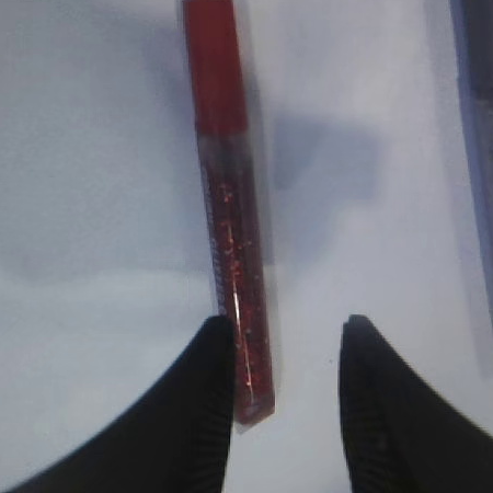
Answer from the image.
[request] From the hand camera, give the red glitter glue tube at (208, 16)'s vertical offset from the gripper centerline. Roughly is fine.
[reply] 70 millimeters up.
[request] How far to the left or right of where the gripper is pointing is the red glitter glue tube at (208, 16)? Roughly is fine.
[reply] 19 millimeters left.
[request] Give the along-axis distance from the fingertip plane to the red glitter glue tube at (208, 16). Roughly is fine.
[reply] Around 33 millimeters.
